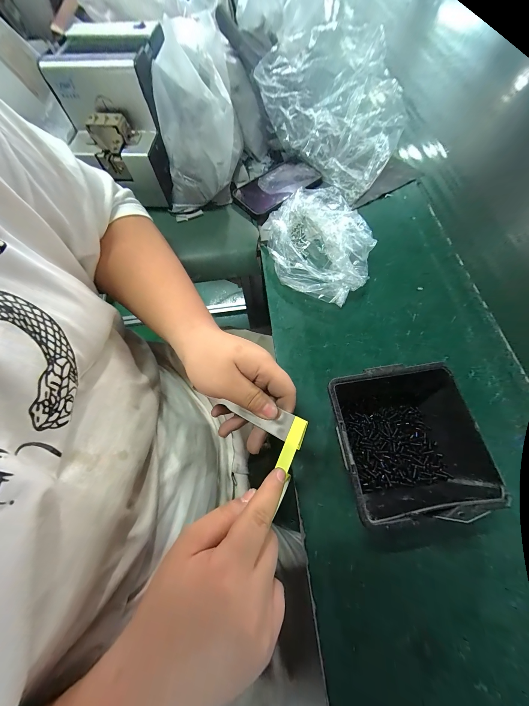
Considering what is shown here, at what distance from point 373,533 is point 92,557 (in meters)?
0.239

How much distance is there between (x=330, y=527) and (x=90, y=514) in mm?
206

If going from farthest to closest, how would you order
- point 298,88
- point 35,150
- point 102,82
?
point 298,88
point 102,82
point 35,150

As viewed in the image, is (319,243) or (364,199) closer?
(319,243)

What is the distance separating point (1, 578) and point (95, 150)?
0.464 meters

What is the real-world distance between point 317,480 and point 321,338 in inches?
6.39

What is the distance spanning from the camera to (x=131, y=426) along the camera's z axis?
0.721 feet

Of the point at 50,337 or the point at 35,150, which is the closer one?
the point at 50,337

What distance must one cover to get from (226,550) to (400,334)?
29.1cm

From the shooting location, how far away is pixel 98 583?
183 mm

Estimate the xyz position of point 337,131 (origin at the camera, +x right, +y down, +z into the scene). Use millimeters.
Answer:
(131, -396, 423)

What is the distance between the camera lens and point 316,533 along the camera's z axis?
22.7cm

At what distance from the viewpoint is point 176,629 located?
139 millimetres

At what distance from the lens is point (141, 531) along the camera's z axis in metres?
0.212

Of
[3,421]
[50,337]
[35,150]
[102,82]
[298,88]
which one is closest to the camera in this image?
[3,421]

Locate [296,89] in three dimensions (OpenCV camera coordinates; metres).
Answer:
(0.057, -0.466, 0.418)

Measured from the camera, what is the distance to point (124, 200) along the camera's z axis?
10.84 inches

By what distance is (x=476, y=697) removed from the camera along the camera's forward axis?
185mm

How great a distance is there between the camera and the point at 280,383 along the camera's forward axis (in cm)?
21.2

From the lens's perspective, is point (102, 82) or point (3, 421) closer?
point (3, 421)

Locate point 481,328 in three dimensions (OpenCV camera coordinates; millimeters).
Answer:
(277, -31, 301)

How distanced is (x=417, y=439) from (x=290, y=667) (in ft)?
1.049

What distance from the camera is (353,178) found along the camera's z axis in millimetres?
402
